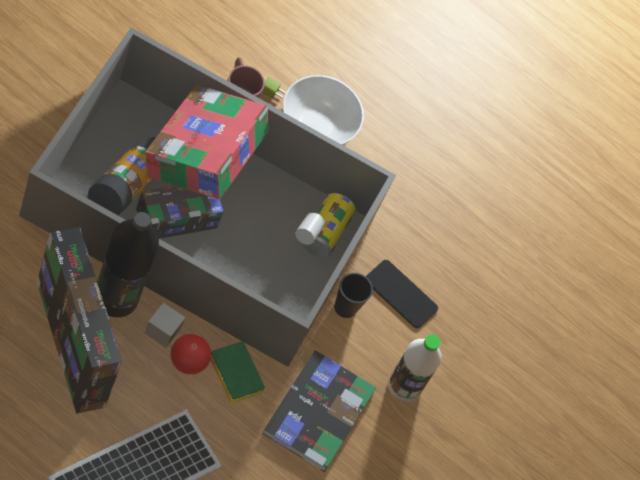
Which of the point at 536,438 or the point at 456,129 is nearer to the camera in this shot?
the point at 536,438

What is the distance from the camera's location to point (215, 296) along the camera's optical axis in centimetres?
418.9

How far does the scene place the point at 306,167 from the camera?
14.550 feet

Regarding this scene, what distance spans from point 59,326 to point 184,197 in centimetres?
38.2

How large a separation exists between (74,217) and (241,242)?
0.361 metres

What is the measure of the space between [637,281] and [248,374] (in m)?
0.879

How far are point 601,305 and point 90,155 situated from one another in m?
1.080

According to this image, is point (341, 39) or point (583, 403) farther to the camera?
point (341, 39)

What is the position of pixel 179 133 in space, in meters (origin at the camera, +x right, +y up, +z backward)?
(-0.271, 0.205, -4.259)

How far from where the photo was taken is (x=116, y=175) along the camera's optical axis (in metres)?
4.215

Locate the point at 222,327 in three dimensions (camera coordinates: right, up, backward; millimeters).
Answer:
(-188, -169, -4267)

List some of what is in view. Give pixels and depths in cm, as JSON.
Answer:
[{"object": "bottle", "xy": [123, 180], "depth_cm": 421.2}, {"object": "box", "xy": [78, 320], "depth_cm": 398.6}]

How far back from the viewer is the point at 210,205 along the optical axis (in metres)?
4.317

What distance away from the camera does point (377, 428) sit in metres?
4.252

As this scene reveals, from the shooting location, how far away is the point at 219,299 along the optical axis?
4.191 meters

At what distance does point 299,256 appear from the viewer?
14.409 feet

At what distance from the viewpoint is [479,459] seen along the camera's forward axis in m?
4.272

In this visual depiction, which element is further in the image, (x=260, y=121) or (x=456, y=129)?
(x=456, y=129)
